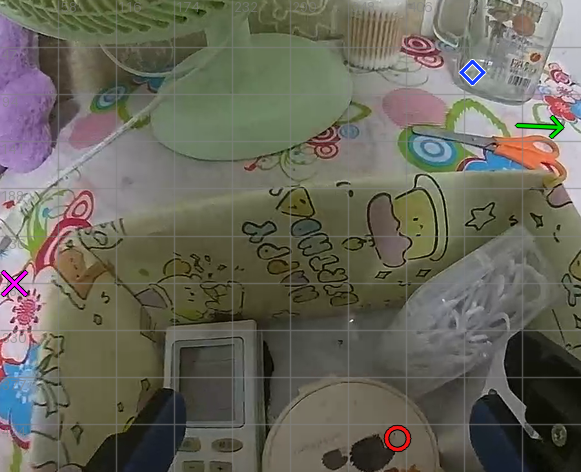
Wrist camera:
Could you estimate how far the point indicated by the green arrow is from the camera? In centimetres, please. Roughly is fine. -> 29 cm
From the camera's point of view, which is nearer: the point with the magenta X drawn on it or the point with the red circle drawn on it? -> the point with the red circle drawn on it
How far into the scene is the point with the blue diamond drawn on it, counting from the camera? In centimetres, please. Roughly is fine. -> 30 cm
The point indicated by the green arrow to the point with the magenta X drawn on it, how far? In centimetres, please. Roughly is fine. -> 48 cm
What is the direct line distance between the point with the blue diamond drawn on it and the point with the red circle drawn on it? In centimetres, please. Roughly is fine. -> 30 cm
